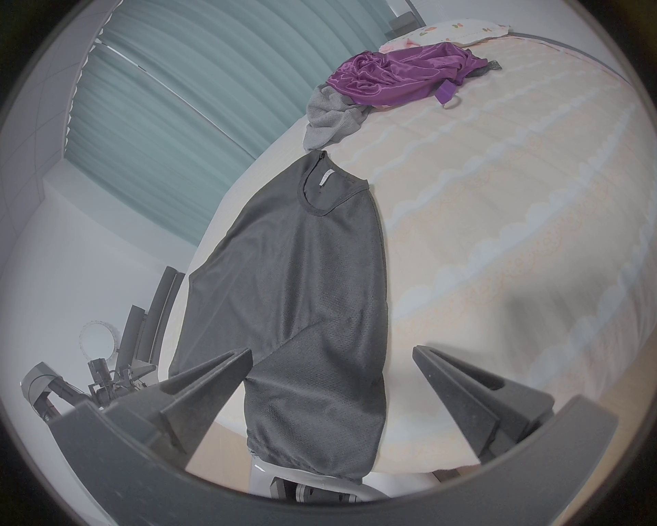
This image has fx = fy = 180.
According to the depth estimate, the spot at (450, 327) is 9.1 cm from the camera.
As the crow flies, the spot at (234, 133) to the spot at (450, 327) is 184.9 cm.
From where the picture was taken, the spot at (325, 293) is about 15.8 cm away.
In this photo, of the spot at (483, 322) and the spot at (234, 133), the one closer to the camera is the spot at (483, 322).
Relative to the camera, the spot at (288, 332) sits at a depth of 16.1 cm.
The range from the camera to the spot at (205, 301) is 36.2 cm.
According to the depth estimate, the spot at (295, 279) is 19.2 cm from the camera.
